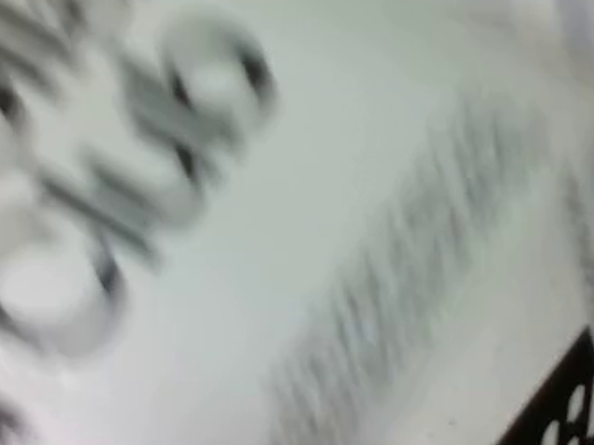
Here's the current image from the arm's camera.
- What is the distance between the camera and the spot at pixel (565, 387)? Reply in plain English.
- It's roughly 29.1 centimeters from the lens.
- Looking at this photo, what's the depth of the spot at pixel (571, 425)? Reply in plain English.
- That's 30.0 centimeters.
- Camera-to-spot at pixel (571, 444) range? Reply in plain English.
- Approximately 30.4 centimeters.
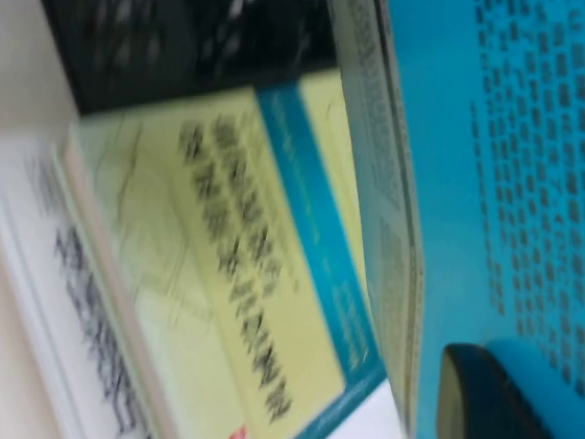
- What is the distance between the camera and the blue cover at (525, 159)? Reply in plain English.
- It's roughly 8.6 centimeters from the lens.
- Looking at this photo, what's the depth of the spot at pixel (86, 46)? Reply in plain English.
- That's 35.6 centimeters.
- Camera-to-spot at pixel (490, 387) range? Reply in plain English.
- Approximately 9.2 centimeters.
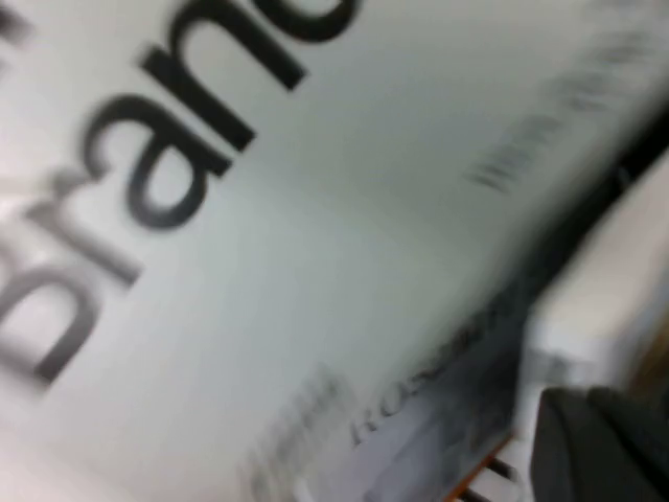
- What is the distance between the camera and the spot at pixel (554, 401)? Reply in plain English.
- It's roughly 10.9 centimeters from the lens.
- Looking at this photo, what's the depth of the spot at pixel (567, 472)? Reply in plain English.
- That's 9.0 centimeters.
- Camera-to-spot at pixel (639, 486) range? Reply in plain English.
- Approximately 8.1 centimeters.
